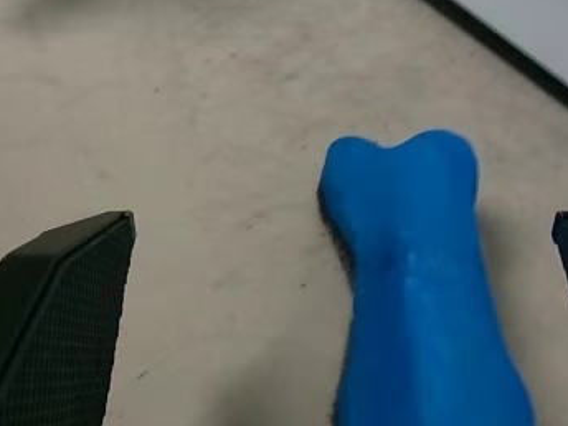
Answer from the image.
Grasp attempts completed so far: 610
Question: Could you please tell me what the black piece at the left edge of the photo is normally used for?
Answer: Gripping and holding objects

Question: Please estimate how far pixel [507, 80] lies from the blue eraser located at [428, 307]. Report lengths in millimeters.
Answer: About 94 millimeters.

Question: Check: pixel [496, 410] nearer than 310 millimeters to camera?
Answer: yes

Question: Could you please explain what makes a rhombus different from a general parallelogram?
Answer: A rhombus has four sides of equal length, while a parallelogram only needs its opposite sides to be equal.

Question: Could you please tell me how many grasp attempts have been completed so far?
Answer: 610 grasp attempts

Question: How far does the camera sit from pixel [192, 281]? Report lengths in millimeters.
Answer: Around 155 millimeters.

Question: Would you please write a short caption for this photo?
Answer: A blue bone-shaped object lies on a pale, speckled surface.

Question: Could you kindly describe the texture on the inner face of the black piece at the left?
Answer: It has a fine grid-like texture of small raised squares.

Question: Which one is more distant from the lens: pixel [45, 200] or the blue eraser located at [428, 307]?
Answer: Pixel [45, 200] is farther.

